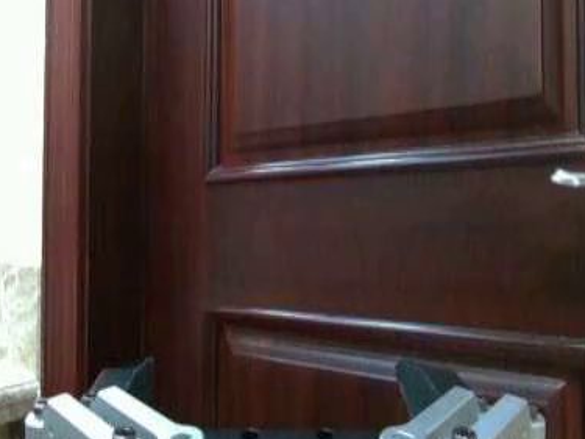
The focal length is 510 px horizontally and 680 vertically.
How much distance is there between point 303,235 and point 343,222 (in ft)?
0.17

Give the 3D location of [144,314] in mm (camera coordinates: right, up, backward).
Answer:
(-215, -101, -727)

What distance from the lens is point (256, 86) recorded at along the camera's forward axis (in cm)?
65.1

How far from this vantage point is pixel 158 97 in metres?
0.73

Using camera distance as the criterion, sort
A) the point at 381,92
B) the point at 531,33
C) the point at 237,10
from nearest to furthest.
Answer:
the point at 531,33, the point at 381,92, the point at 237,10

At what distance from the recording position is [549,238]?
491 millimetres

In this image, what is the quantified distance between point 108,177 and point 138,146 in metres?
0.06

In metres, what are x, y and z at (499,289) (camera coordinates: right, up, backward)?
(0.198, -0.049, -0.510)

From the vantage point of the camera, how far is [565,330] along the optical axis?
0.48 meters

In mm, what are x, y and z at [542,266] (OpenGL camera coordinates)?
(229, -31, -493)

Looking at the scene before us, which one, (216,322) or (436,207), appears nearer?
(436,207)

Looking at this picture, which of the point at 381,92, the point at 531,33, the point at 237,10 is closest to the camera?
the point at 531,33

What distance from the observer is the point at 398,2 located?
0.56 metres

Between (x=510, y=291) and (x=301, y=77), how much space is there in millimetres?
290

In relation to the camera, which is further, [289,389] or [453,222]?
[289,389]

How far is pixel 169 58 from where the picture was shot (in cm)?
72.4

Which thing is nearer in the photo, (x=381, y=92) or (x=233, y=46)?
(x=381, y=92)

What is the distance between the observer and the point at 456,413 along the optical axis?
0.474 ft

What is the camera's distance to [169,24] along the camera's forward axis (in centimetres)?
72.6

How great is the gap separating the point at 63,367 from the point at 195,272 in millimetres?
196

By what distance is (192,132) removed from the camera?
0.70 meters

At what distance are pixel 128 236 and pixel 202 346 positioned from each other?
158 mm

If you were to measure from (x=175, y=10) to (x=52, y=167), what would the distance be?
24.2 cm
